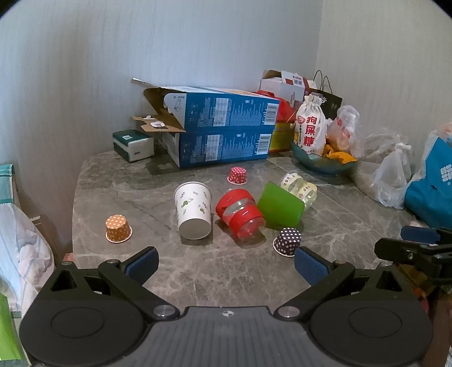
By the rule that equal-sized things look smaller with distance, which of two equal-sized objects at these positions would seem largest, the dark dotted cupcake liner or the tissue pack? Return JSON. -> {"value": "the dark dotted cupcake liner"}
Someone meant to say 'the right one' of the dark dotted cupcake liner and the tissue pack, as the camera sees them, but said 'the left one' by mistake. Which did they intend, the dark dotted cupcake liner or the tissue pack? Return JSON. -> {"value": "the dark dotted cupcake liner"}
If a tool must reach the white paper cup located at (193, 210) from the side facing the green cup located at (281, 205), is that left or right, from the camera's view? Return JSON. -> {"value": "right"}
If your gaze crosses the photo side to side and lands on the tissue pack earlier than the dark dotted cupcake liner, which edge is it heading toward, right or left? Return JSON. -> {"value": "right"}
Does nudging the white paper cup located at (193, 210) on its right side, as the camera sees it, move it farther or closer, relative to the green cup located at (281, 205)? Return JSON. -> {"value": "farther"}
